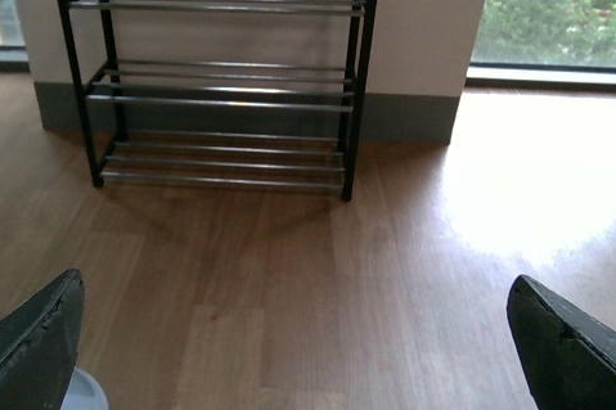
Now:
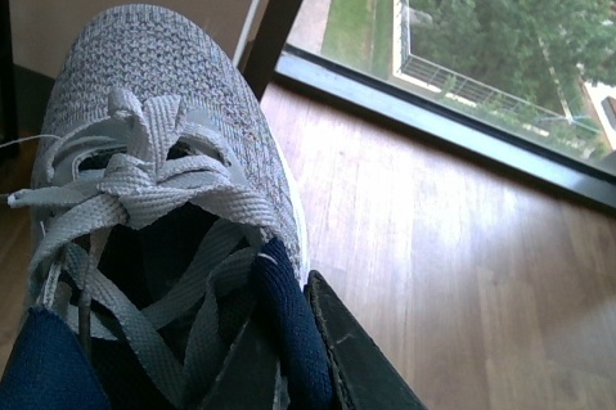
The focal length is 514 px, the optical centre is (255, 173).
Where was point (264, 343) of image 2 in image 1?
on the gripper
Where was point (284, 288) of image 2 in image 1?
on the gripper
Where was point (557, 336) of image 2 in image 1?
out of view
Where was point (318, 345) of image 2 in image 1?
on the gripper
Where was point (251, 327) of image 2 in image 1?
on the gripper
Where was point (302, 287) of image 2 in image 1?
on the gripper
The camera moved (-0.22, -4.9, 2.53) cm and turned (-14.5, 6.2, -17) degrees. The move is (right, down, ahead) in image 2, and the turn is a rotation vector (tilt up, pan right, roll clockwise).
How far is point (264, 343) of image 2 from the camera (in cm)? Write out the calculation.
In image 1: it moves with the camera, so can't triangulate
Depth by eye ≈ 7.4 cm
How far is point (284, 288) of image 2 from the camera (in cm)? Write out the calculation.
In image 1: it moves with the camera, so can't triangulate
Depth by eye ≈ 7.8 cm
